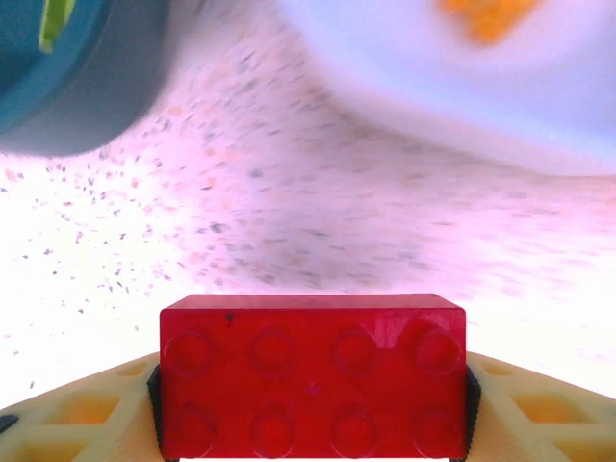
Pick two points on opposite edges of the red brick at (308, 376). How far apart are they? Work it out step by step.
Actual span: about 6.0 cm
Endpoints: (161, 376), (465, 376)
Span in pixels = 465 - 161 = 304 px
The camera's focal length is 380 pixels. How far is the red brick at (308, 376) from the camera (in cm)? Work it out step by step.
Distance from the camera = focal length * actual span / span in pixels = 380 * 6.0 / 304 = 7.5 cm
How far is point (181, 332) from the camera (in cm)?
7.4
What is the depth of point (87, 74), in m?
0.093
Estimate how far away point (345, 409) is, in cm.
7.2
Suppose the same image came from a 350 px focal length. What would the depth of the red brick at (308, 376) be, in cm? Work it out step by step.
Distance from the camera = focal length * actual span / span in pixels = 350 * 6.0 / 304 = 6.9 cm
